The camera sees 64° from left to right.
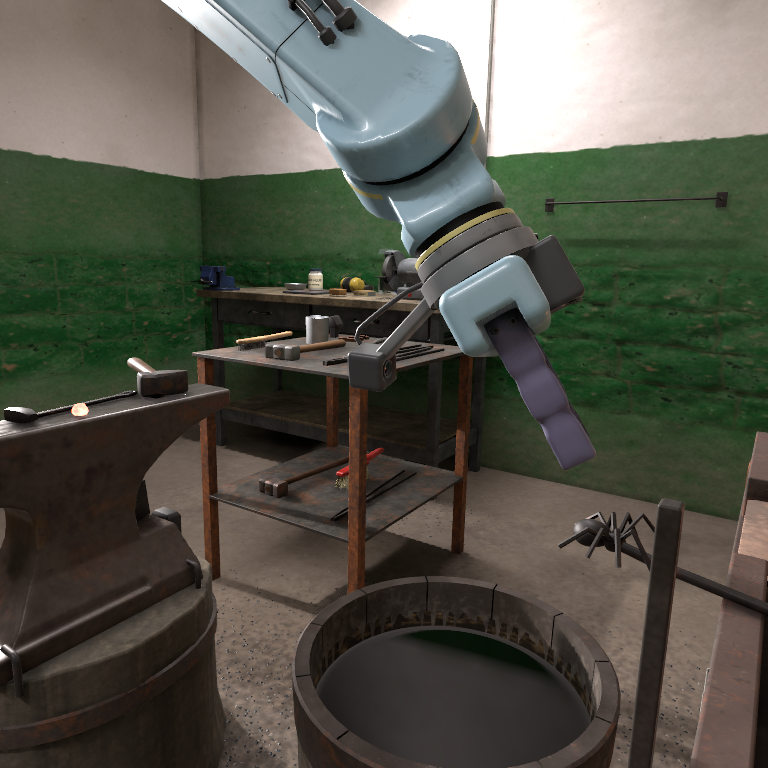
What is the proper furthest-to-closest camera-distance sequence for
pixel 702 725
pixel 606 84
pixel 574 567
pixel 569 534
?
pixel 606 84, pixel 569 534, pixel 574 567, pixel 702 725

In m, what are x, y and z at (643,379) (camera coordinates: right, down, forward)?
(1.151, -0.020, 2.711)

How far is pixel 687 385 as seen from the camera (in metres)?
2.619

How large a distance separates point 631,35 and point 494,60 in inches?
23.89

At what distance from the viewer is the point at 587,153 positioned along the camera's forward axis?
269.6cm

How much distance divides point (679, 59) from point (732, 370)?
127.2 cm

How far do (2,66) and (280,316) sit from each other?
5.922 ft

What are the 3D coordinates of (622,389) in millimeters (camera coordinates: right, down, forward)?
(1079, 25, 2766)

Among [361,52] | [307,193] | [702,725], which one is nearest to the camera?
[361,52]

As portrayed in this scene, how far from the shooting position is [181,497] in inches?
107.04

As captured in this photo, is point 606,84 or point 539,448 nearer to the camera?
point 606,84

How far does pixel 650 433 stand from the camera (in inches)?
107.50

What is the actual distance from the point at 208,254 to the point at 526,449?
2.462 m

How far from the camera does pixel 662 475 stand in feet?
8.959

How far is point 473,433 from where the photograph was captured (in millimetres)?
3056

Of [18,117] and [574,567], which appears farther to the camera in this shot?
[18,117]

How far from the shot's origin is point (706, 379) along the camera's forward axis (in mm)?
2572

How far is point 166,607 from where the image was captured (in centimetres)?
117.8

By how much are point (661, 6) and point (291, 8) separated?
9.054 feet

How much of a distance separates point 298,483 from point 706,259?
1.872 meters

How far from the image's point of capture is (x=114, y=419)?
1138mm

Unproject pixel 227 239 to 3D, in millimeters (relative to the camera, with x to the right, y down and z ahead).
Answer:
(-1019, -941, 3980)

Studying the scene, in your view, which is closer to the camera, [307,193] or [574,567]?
[574,567]
